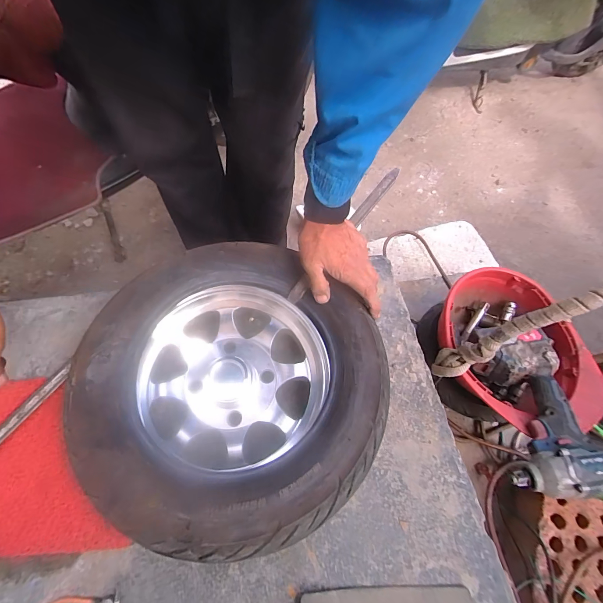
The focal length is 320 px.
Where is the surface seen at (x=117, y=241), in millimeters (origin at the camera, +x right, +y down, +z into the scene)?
(-600, -195, 1056)

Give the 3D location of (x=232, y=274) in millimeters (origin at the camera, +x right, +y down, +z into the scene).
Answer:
(-103, -41, 483)

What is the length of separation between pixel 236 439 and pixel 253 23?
0.53 meters

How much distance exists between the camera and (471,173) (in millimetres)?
1283

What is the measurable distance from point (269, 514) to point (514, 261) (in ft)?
3.57

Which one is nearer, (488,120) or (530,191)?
(530,191)

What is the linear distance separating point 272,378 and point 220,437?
3.95 inches

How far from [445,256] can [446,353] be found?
478mm

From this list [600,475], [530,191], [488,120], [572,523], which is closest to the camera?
[600,475]

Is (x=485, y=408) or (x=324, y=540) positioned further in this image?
(x=485, y=408)

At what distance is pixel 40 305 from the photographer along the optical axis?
1.767 ft

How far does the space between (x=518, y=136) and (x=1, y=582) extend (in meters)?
1.92

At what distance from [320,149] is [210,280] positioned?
233 millimetres

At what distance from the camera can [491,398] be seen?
491 millimetres

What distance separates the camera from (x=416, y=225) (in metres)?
1.12

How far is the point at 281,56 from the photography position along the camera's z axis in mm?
455

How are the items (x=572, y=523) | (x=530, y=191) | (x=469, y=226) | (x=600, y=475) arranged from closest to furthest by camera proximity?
(x=600, y=475) < (x=572, y=523) < (x=469, y=226) < (x=530, y=191)

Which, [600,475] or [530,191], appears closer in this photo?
[600,475]

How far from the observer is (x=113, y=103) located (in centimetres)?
51.8

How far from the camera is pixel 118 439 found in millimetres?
356

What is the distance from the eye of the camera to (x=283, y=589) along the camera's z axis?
15.55 inches

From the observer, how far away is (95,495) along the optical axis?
1.085 feet

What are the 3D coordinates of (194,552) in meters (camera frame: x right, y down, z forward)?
(-0.106, 0.249, 0.321)
